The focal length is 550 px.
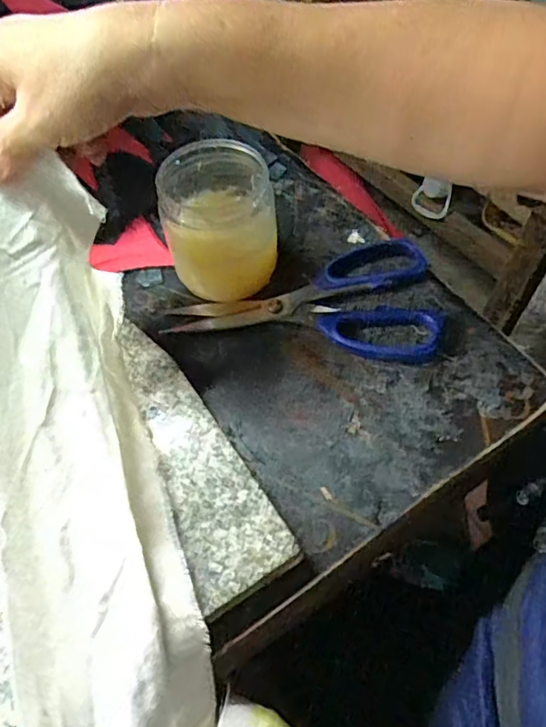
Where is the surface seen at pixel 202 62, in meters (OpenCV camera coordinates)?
(-0.031, -0.132, 0.239)

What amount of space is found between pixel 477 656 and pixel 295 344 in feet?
0.743

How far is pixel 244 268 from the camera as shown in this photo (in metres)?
0.363

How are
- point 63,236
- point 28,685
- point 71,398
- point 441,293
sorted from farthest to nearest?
point 441,293
point 63,236
point 71,398
point 28,685

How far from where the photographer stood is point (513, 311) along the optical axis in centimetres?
78.1

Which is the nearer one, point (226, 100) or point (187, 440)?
point (226, 100)

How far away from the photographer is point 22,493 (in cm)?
25.5

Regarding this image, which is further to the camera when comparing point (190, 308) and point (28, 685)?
point (190, 308)

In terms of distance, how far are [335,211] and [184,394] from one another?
0.662ft

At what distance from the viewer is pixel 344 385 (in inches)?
13.74

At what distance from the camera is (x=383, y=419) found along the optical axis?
0.334m

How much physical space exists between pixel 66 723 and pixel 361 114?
304 millimetres

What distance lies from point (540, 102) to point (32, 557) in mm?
303

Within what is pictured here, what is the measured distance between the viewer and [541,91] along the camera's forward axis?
0.772ft

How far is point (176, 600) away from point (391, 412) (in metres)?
0.163

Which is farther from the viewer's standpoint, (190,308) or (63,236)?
(190,308)

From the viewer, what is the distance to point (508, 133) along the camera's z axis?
252 millimetres

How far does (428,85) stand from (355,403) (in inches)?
7.07

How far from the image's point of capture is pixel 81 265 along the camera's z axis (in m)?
0.319

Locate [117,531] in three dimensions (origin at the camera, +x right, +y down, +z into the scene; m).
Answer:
(-0.076, 0.082, 0.267)

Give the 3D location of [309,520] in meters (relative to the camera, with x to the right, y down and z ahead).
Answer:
(0.020, 0.088, 0.307)

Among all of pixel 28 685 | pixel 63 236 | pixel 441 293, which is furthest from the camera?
pixel 441 293

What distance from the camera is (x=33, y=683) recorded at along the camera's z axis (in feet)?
0.771
